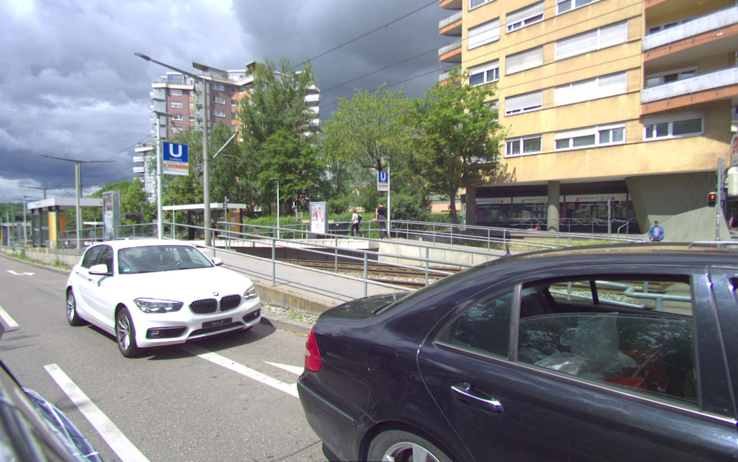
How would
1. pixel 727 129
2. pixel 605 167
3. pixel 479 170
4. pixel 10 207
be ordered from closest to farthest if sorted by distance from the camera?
pixel 727 129 < pixel 605 167 < pixel 479 170 < pixel 10 207

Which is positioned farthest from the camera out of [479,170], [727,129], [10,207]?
[10,207]

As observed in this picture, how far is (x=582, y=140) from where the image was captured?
77.2 ft

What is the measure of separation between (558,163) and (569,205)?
5118 millimetres

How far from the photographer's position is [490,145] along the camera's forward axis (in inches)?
923

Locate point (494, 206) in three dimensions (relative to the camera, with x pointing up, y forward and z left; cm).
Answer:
(185, 3108, -1061)

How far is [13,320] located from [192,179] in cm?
5350

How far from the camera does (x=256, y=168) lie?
177ft

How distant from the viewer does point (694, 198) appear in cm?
2060

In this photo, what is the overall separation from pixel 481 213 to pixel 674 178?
501 inches

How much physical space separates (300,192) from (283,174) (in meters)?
3.88

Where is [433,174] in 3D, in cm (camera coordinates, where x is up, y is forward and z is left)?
(349, 2508, -460)

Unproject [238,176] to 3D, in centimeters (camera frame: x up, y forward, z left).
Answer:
(720, 5298, 1730)

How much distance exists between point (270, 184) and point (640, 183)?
133ft

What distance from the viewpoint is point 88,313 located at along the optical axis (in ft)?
18.8

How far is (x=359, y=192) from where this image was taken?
57908 millimetres

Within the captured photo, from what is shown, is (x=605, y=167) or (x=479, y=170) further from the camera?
(x=479, y=170)

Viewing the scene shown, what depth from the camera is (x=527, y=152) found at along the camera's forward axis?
85.2 feet

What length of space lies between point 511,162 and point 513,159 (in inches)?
9.1

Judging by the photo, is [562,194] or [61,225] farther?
[562,194]

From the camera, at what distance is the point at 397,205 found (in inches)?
1195

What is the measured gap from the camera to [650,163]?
2087 cm

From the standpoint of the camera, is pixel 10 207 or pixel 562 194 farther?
pixel 10 207
